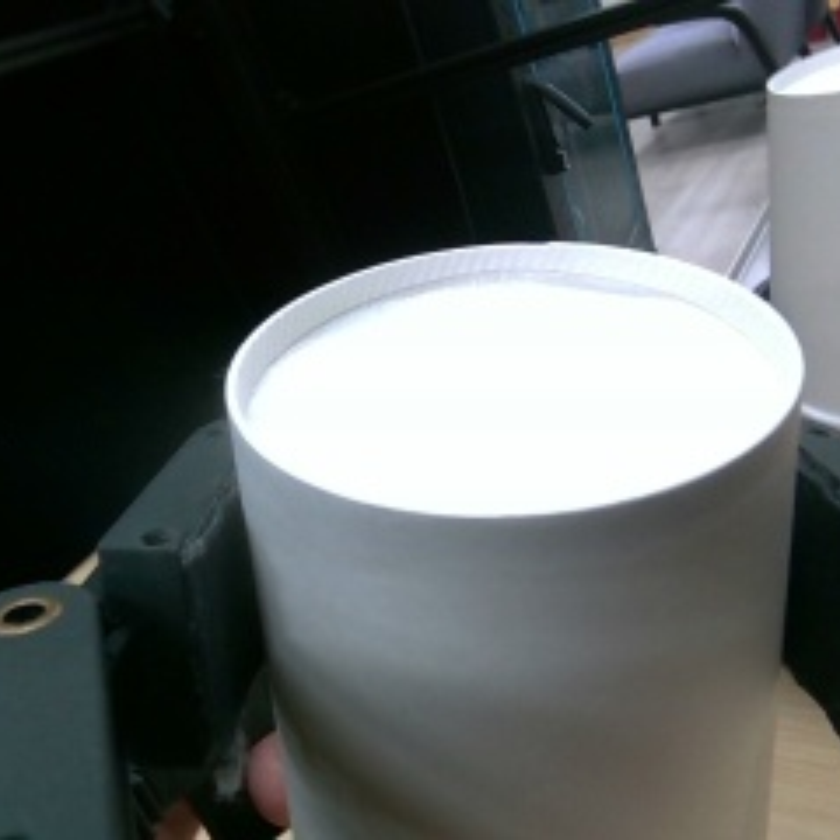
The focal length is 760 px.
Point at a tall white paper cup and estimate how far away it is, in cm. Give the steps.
Location: (509, 404)
Endpoints: (253, 542), (785, 542)
Apparent span = 785 - 253 = 532 px
Real span ≈ 5.2 cm
Depth = focal length * real span / apparent span = 760 * 5.2 / 532 = 7.4 cm
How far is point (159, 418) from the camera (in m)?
1.395
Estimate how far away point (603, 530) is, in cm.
6.1
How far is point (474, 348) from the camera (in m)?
0.084
